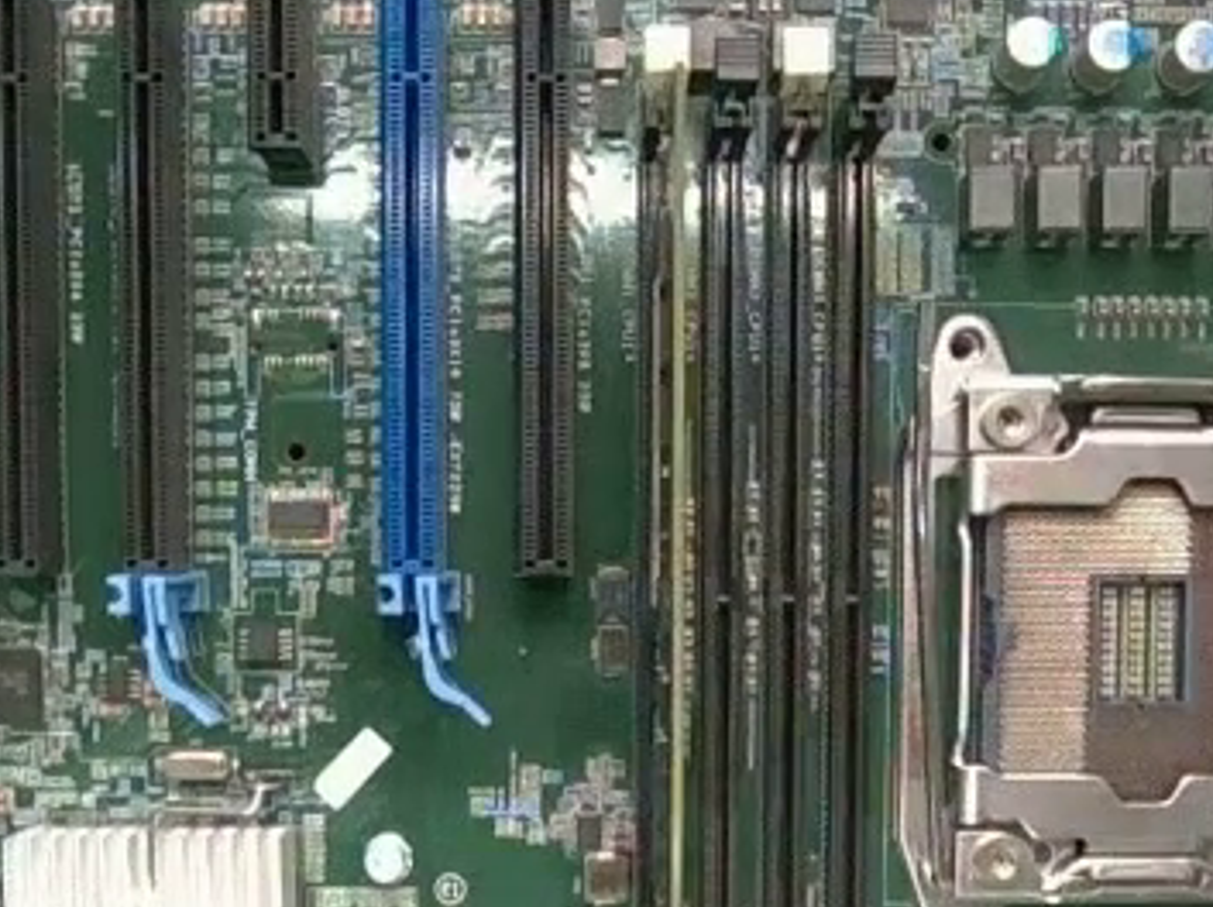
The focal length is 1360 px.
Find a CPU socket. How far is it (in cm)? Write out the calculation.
Pixel: (1132, 554)
Edges: (1132, 900), (1138, 378)
Size in pixels = √((1138 - 1132)² + (900 - 378)²) = 522 px
Real size ≈ 8.3 cm
Depth = focal length · real size / size in pixels = 1360 · 8.3 / 522 = 21.6 cm
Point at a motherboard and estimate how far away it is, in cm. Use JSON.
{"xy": [719, 468], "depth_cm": 21.5}
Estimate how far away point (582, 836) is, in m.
0.220
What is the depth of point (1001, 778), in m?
0.215
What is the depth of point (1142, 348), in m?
0.216
